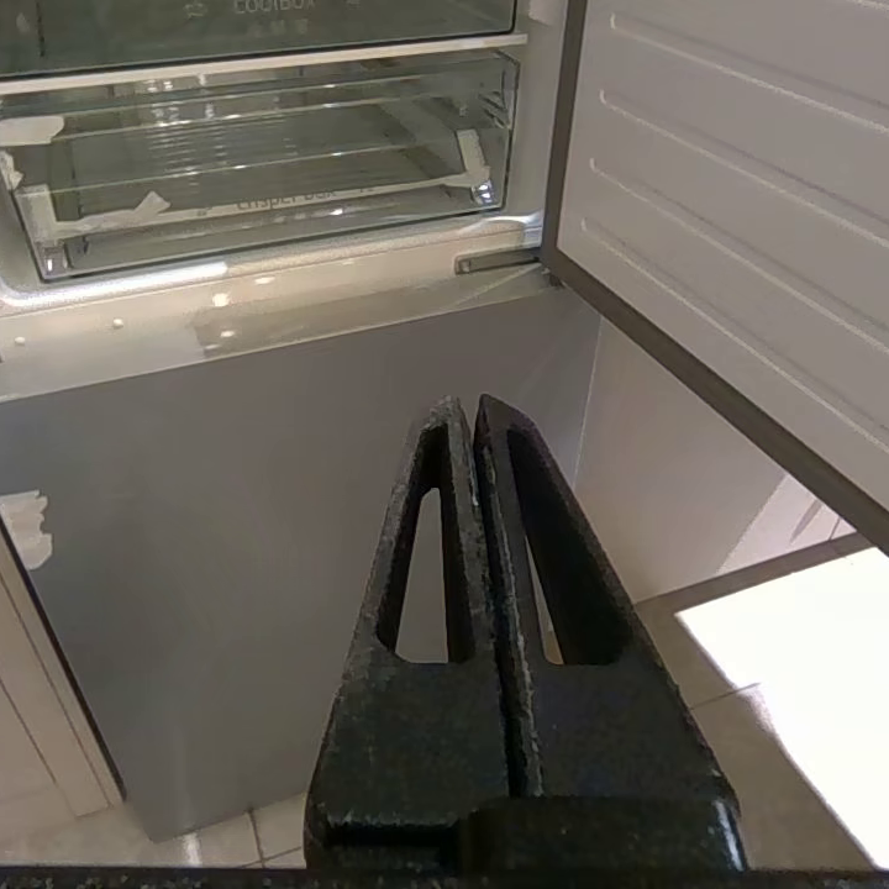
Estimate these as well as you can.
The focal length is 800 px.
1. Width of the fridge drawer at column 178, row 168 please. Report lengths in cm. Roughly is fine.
Maybe 14 cm.
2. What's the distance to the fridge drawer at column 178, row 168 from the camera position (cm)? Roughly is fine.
66 cm.
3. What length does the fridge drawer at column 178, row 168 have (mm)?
I'd guess 438 mm.
